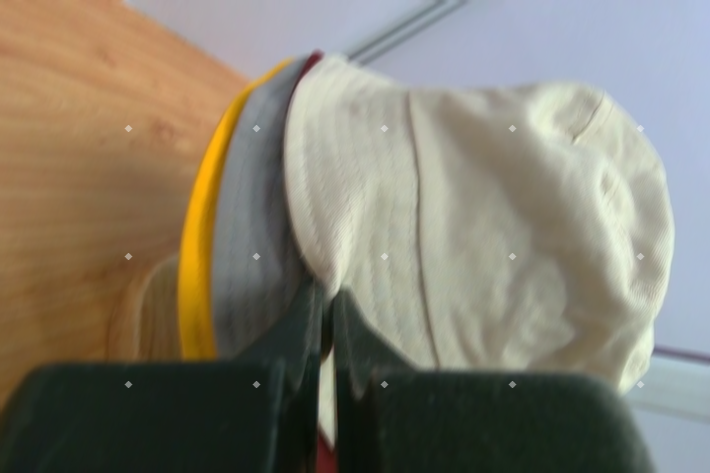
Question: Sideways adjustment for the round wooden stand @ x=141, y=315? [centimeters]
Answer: left by 11.0 centimeters

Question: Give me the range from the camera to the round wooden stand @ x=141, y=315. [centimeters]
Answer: 24.6 centimeters

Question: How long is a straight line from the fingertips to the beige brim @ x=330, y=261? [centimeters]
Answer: 1.7 centimeters

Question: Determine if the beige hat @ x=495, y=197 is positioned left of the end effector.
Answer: no

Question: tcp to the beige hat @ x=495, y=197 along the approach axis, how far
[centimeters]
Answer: 3.6 centimeters

